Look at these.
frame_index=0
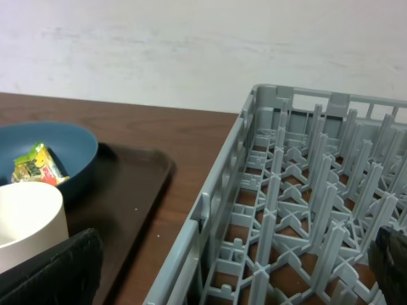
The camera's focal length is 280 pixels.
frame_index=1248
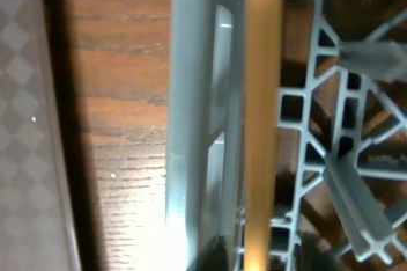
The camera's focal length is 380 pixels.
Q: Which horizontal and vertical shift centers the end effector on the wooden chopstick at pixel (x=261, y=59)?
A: Right: 0.2 cm, up: 5.1 cm
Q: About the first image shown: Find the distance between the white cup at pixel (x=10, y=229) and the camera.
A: 23.7 cm
